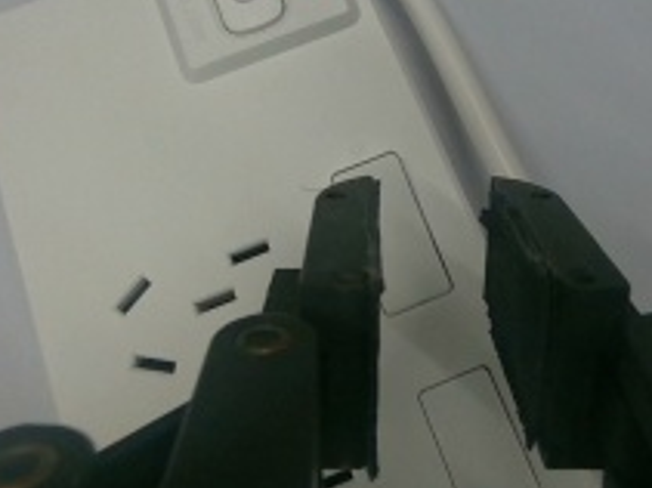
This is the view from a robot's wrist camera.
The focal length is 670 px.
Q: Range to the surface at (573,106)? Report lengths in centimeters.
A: 15.3 cm
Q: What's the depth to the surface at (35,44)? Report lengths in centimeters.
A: 14.6 cm
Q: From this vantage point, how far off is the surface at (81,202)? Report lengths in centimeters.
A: 13.7 cm
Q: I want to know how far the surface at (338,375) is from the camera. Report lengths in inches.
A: 2.9 in
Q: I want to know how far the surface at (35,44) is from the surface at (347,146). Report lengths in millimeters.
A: 72 mm
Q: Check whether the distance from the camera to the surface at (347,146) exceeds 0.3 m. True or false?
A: false
